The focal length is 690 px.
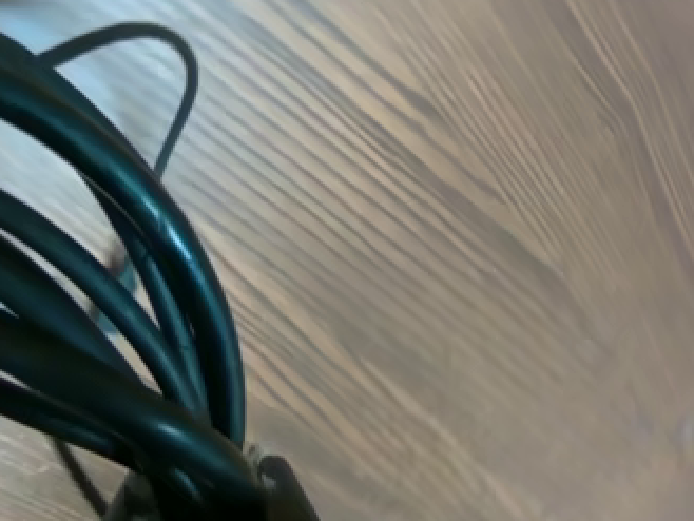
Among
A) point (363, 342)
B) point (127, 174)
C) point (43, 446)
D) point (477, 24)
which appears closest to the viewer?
point (127, 174)

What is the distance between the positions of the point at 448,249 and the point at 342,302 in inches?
2.80

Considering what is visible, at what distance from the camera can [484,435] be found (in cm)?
46.9

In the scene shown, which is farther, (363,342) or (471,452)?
(471,452)

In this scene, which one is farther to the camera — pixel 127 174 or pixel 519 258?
pixel 519 258

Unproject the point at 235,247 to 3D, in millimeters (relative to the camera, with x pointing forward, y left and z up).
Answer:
(314, 52, 6)

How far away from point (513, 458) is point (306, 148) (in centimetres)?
29.1

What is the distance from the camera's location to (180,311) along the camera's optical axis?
8.8 cm

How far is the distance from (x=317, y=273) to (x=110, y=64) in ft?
0.478

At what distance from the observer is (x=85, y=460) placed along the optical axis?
303 mm

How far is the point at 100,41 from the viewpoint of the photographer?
0.817 ft

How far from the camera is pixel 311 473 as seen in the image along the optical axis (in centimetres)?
39.1

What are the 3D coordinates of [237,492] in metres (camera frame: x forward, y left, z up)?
(0.082, 0.013, -0.028)

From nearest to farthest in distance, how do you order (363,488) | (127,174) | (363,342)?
1. (127,174)
2. (363,342)
3. (363,488)

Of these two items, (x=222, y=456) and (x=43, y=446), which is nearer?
(x=222, y=456)

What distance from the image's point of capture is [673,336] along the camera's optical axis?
56.3 centimetres

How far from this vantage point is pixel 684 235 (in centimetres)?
52.6

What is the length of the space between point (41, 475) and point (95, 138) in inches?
10.62

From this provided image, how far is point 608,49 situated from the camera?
0.416 m

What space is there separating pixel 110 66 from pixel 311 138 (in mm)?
100

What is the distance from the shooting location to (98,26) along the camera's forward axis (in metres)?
0.247

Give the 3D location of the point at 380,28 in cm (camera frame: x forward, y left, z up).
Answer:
(32.2, -1.5, 10.7)

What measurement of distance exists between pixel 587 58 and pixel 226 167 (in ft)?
0.746
